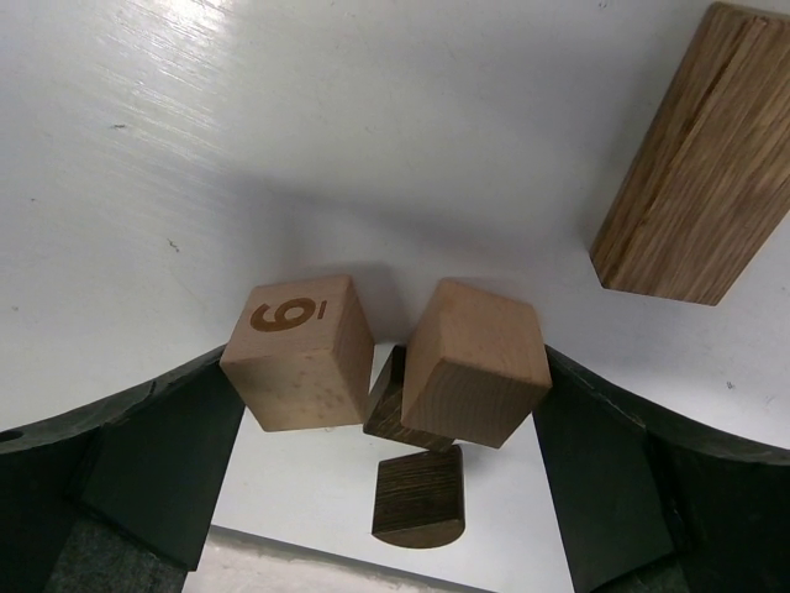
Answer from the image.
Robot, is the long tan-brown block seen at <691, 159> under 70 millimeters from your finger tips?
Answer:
no
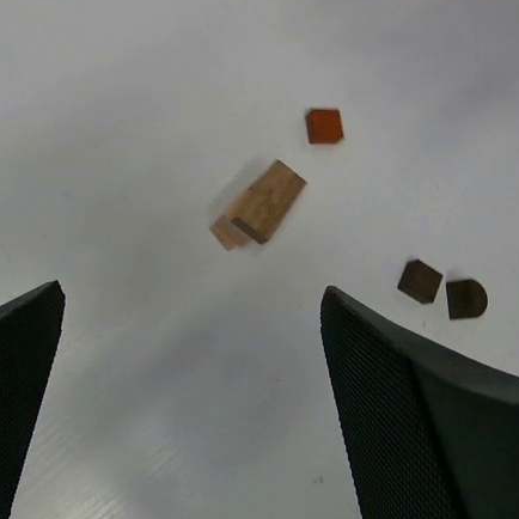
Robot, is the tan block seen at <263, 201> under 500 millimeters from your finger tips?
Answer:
yes
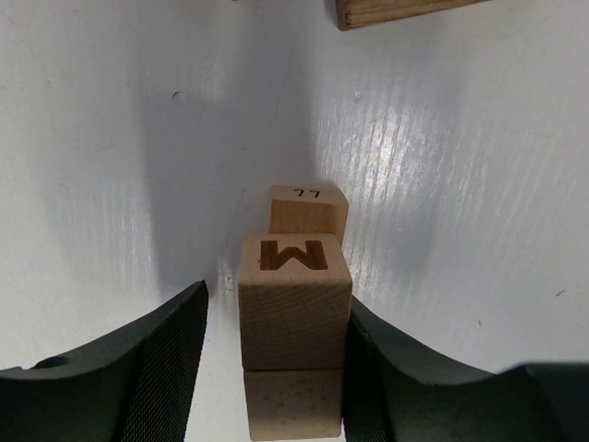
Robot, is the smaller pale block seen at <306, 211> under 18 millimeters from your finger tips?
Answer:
no
